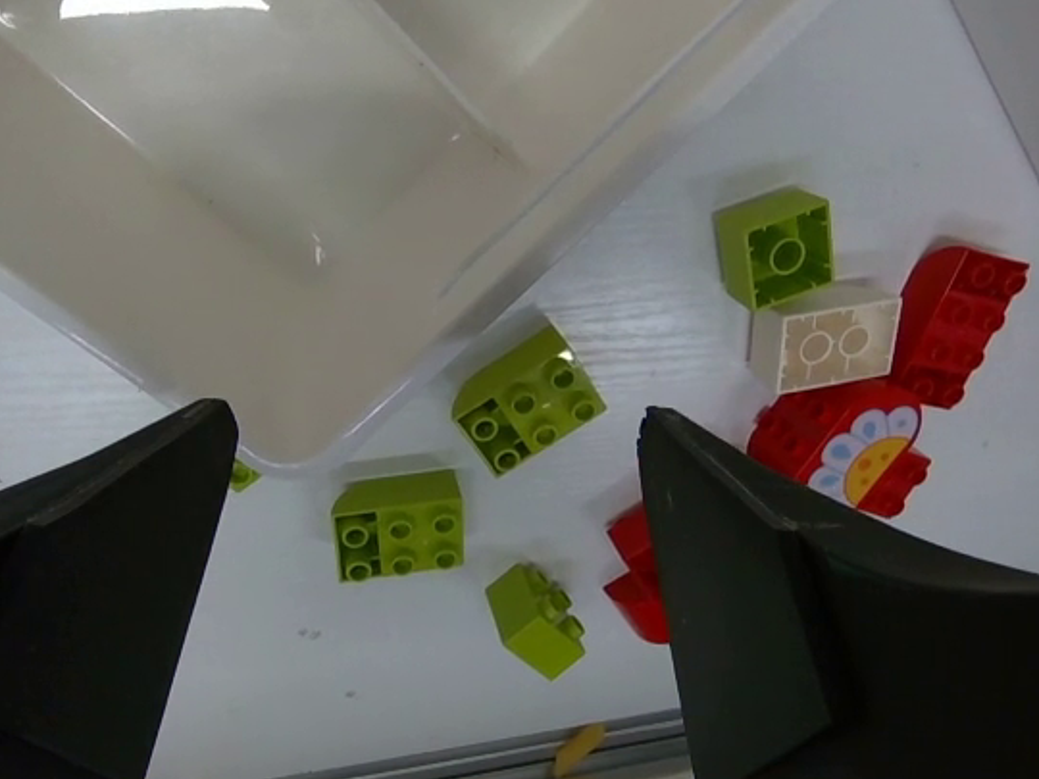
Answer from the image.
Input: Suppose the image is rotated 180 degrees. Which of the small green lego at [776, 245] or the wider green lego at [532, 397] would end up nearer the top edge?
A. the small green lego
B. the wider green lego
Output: B. the wider green lego
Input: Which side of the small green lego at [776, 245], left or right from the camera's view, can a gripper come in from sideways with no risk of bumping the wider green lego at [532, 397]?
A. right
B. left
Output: A. right
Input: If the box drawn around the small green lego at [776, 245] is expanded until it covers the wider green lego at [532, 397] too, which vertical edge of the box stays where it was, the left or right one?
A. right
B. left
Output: A. right
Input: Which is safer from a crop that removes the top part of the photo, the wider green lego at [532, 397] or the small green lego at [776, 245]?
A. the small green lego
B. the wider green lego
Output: B. the wider green lego
